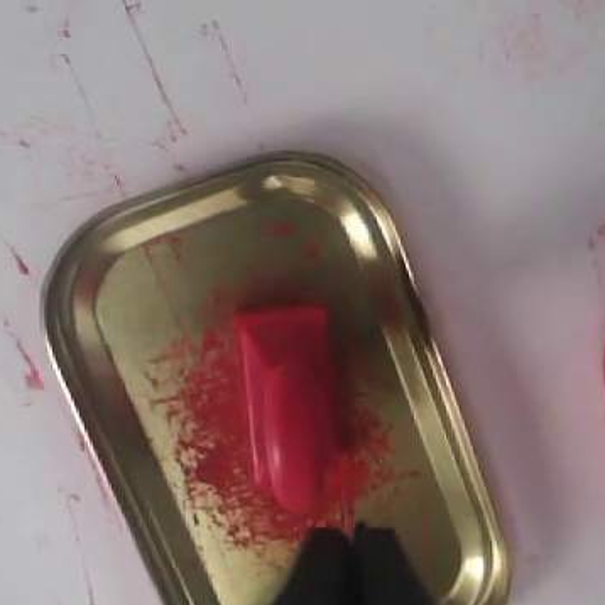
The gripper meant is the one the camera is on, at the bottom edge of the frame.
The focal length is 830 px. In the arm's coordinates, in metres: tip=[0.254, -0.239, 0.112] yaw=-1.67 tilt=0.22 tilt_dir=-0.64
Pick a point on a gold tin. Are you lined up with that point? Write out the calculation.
Gold tin: at (156, 274)
Where the gripper would land: (322, 496)
Offset right in the image ~ -0.035 m
Offset up in the image ~ 0.039 m
Image right, in the arm's axes = (cos(yaw), sin(yaw)) = (cos(-1.67), sin(-1.67)) = (-0.099, -0.995)
Image up, in the arm's axes = (-sin(yaw), cos(yaw)) = (0.995, -0.099)
Move = offset right * image right + offset up * image up = -0.035 * (-0.099, -0.995) + 0.039 * (0.995, -0.099) = (0.042, 0.031) m
Goal = tip + move = (0.254, -0.239) + (0.042, 0.031) = (0.296, -0.208) m
Length of the move = sqrt(0.042**2 + 0.031**2) = 0.052 m
Lined up (within 0.02 m)? 0.052 >= 0.02, so no
